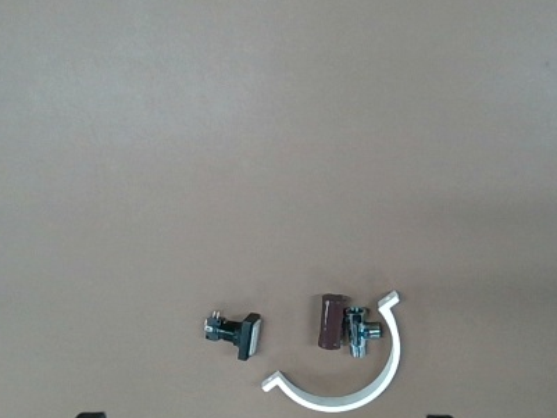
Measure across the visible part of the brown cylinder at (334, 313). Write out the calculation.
True span ≈ 6.6 cm
Edge pixels: (331, 349), (336, 294)
Apparent span = √((336 - 331)² + (349 - 294)²) = 55 px
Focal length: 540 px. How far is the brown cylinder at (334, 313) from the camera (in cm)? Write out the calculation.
Distance from the camera = focal length · true span / apparent span = 540 · 6.6 / 55 = 64.8 cm
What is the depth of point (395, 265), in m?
0.639
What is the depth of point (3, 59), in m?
0.616
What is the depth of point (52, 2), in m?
0.601
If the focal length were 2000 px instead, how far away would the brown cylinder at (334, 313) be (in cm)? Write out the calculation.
Distance from the camera = focal length · true span / apparent span = 2000 · 6.6 / 55 = 240.0 cm
